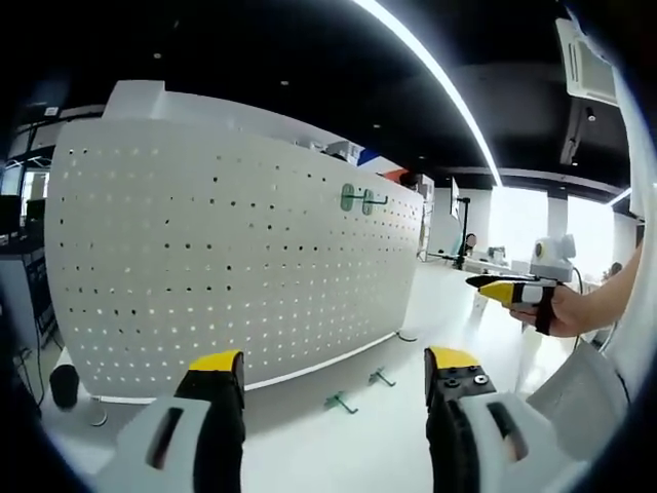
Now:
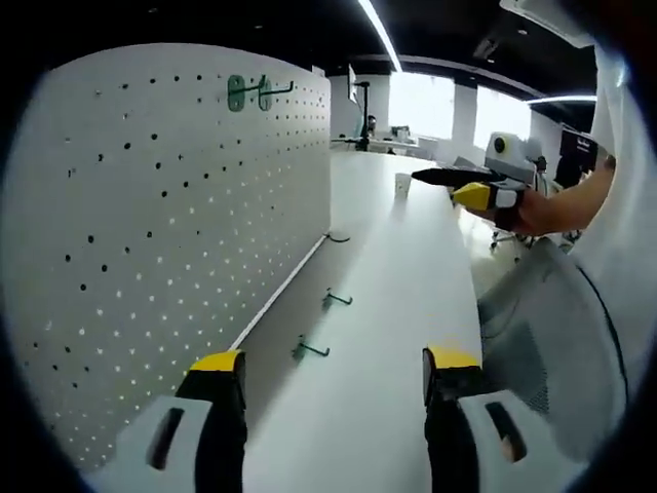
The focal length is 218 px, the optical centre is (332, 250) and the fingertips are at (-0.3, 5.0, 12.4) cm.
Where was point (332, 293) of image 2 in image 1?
[381, 373]
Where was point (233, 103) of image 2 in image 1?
[344, 204]
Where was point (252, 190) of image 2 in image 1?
[341, 271]
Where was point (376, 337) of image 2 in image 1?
[402, 416]
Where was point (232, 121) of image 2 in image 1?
[341, 216]
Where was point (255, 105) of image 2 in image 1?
[359, 209]
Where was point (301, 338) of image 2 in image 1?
[339, 393]
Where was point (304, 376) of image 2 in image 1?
[327, 420]
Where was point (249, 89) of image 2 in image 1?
[357, 197]
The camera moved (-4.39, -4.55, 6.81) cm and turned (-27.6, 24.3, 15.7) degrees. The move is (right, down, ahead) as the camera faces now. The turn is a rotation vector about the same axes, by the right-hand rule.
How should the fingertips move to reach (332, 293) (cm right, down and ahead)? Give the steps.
Match in image 1: (381, 373)
Lens distortion: too large to triangulate
Depth by eye ~ 37.3 cm
Right of the camera = (x - centre x) * depth / focal length = (332 - 332) * 37.3 / 218 = 0.0 cm
Down from the camera = (y - centre y) * depth / focal length = (293 - 250) * 37.3 / 218 = 7.4 cm
Offset = (right, down, depth) - fingertips = (0.0, 7.4, 37.3) - (-0.3, 5.0, 12.4) = (0.3, 2.4, 24.9) cm
Between the fingers? no
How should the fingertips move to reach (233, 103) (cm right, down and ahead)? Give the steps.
Match in image 1: (344, 204)
Lens distortion: too large to triangulate
Depth by eye ~ 17.6 cm
Right of the camera ~ -10.6 cm
Down from the camera ~ -15.9 cm
Offset = (right, down, depth) - fingertips = (-10.6, -15.9, 17.6) - (-0.3, 5.0, 12.4) = (-10.3, -20.9, 5.2) cm
Between the fingers? no
